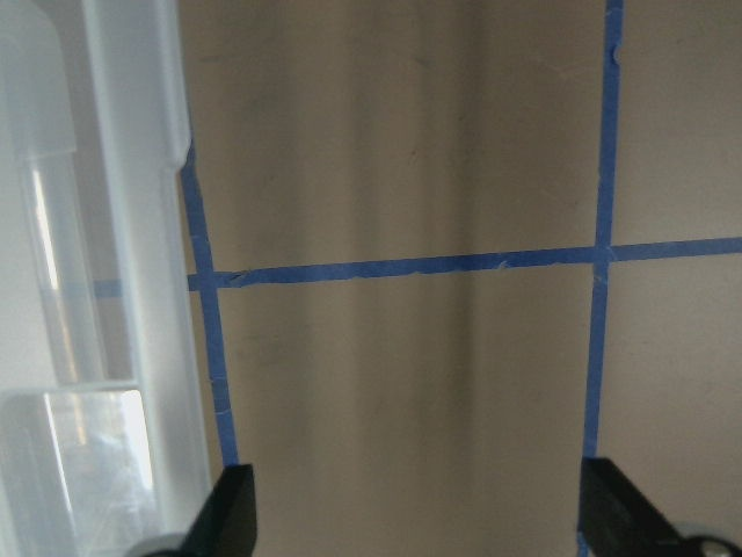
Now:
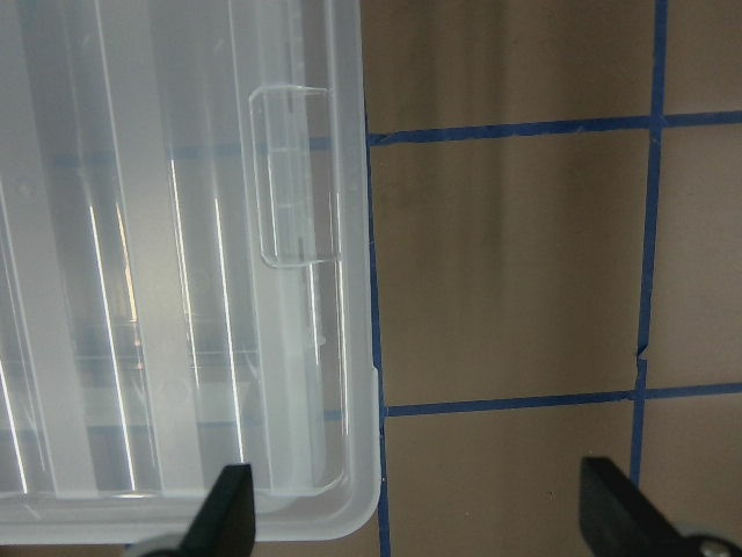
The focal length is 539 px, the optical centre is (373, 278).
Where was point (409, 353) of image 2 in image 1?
[286, 544]
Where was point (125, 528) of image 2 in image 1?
out of view
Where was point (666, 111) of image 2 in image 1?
[614, 242]
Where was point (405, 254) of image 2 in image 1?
[273, 425]
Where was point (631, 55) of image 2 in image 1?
[570, 170]
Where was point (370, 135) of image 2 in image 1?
[217, 274]
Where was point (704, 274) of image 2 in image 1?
[660, 436]
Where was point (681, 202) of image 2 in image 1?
[633, 352]
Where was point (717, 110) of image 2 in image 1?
[679, 240]
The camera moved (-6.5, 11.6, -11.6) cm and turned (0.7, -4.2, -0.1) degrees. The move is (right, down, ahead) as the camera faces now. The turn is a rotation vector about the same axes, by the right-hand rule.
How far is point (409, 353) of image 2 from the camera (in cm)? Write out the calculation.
In image 1: (286, 544)
Lens distortion: small
With the camera's turn undone = (286, 544) rotated by (-0.7, 4.2, 0.1) degrees = (325, 550)
Parallax in y = 550 - 353 = 197 px
Pixels from centre = 550 - 278 = 272 px
Depth = (focal length * move down - pixels from centre * move ahead) / parallax = (539 * 11.6 - 272 * (-11.6)) / 197 = (6252.4 - (-3155.2)) / 197 = 9407.6 / 197 = 47.8 cm
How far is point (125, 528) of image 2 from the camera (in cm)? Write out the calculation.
In image 1: out of view, so can't triangulate
Estimated depth ~ 31.7 cm
